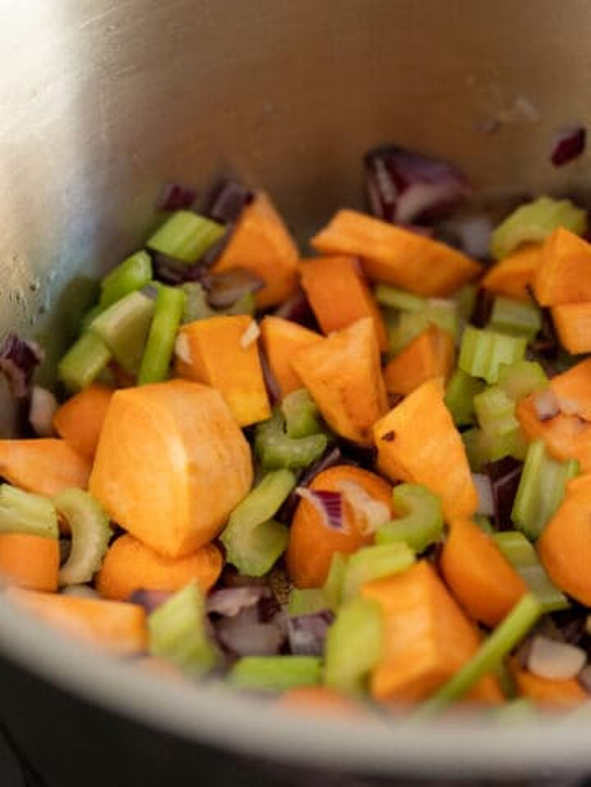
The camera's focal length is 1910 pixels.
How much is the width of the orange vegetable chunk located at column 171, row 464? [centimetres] Roughly 3.4 centimetres.
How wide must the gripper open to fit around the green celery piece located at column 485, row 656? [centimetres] Roughly 0.5 centimetres.
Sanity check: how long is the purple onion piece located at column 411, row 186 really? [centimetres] Roughly 2.6 centimetres.
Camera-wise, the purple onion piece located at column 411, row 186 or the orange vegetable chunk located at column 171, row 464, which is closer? The orange vegetable chunk.
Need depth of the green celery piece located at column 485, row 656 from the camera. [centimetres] Roughly 36.1 centimetres.
